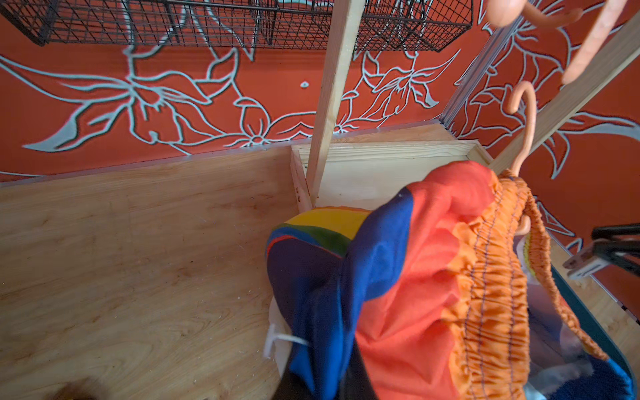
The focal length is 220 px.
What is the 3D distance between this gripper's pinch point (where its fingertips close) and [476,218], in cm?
10.5

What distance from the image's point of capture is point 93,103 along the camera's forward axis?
38.0cm

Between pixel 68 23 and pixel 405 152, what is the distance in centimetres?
65.0

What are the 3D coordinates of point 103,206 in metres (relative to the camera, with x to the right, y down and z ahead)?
(-0.396, 0.022, 0.401)

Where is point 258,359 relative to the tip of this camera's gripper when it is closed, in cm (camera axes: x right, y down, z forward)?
(-9.3, 17.1, 22.4)

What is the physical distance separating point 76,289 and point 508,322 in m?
0.512

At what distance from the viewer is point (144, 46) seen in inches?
13.98

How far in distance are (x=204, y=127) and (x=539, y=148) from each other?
87.5 centimetres

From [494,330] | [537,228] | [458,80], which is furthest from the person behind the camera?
[458,80]

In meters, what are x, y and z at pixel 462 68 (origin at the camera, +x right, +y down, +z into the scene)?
(0.428, -0.361, 0.691)

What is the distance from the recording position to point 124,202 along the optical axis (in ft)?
1.358

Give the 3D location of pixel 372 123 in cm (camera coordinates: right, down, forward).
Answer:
(15.3, -20.6, 70.4)

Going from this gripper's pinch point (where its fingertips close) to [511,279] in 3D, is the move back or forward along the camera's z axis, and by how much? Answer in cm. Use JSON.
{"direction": "forward", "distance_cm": 4.3}

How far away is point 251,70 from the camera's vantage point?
0.447 metres

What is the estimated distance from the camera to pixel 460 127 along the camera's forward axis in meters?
0.809

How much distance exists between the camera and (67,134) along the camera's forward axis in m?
0.396

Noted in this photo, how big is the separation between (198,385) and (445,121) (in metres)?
0.944

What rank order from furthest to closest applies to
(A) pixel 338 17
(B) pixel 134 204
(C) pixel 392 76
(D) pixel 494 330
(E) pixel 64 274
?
(C) pixel 392 76 > (B) pixel 134 204 > (E) pixel 64 274 > (A) pixel 338 17 > (D) pixel 494 330

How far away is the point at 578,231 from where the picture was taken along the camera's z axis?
0.585 m

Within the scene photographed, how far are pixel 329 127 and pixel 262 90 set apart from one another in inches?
9.83

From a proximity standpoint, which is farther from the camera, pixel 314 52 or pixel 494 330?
pixel 314 52

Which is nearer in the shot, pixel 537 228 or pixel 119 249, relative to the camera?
pixel 537 228

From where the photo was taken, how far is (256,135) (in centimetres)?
56.2

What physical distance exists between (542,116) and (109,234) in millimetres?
869

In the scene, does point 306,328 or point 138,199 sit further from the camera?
point 138,199

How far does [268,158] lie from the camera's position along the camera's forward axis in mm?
542

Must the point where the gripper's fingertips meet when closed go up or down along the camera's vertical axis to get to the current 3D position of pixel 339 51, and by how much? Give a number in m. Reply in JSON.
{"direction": "up", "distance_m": 0.197}
